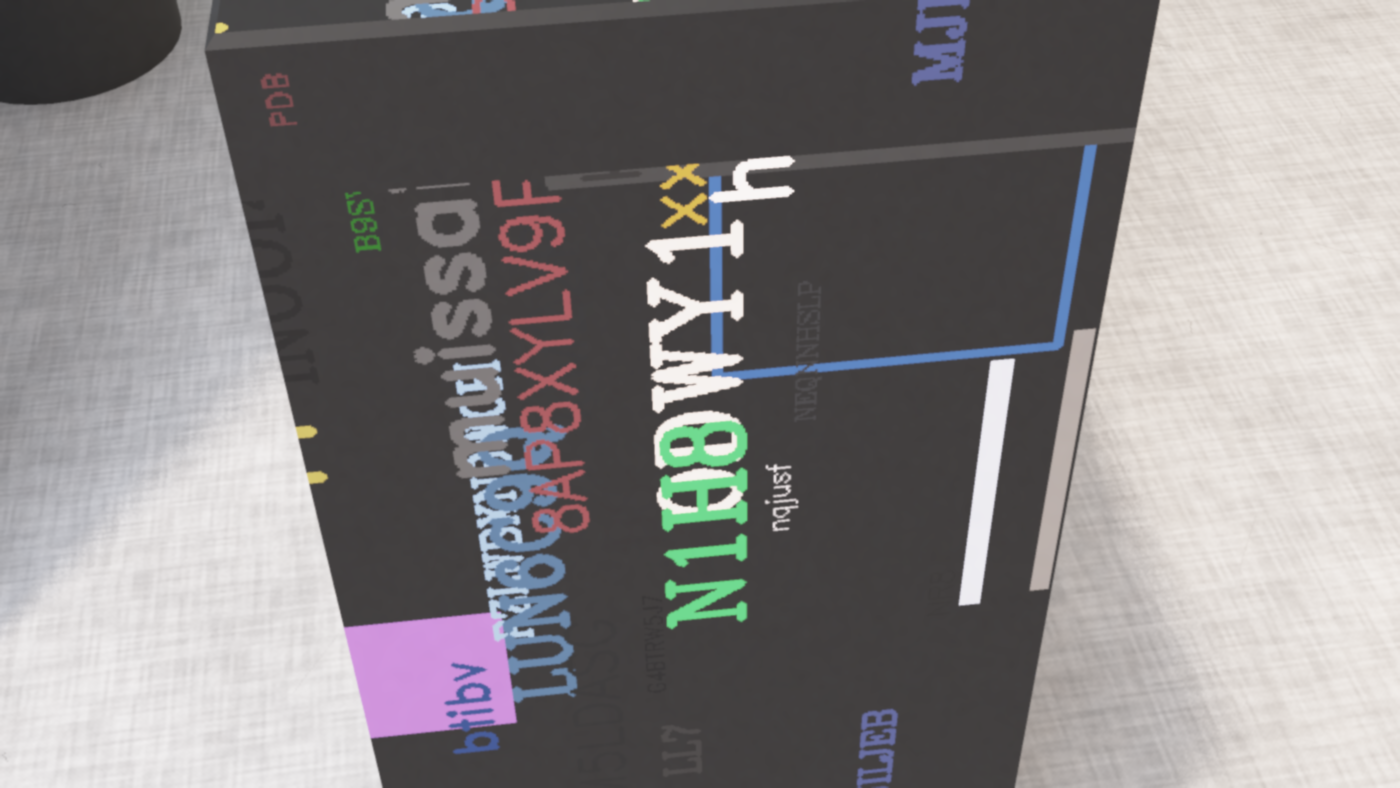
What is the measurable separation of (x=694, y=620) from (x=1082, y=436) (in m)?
0.20

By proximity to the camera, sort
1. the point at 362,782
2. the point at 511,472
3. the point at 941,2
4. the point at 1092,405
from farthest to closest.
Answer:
1. the point at 1092,405
2. the point at 362,782
3. the point at 511,472
4. the point at 941,2

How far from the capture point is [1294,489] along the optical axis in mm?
336

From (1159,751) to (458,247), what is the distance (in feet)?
0.66

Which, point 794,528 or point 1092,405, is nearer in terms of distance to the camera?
point 794,528

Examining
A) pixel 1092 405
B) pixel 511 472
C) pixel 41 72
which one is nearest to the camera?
pixel 511 472

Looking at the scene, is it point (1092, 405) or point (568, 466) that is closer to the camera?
point (568, 466)

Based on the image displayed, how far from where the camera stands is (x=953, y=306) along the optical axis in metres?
0.14

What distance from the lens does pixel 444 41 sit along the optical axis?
11.9cm

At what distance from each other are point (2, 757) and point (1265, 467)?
9.25 inches

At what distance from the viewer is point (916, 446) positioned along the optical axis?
0.15 m

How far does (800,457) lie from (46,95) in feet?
1.12

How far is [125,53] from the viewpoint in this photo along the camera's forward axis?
1.442ft

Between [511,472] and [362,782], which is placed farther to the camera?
[362,782]

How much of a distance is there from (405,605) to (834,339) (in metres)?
0.05

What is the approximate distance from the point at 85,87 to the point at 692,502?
33.4 cm

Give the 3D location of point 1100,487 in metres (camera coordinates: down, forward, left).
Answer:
(0.018, 0.337, -0.077)

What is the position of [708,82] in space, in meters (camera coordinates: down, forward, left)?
(-0.022, 0.124, -0.001)

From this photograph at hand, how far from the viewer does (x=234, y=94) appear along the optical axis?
0.394 ft

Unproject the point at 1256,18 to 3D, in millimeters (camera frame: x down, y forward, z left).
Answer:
(-98, 458, -145)

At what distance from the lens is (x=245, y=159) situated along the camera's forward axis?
12.4 centimetres

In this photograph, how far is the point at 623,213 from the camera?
13.1 cm

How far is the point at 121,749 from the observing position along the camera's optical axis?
296 mm
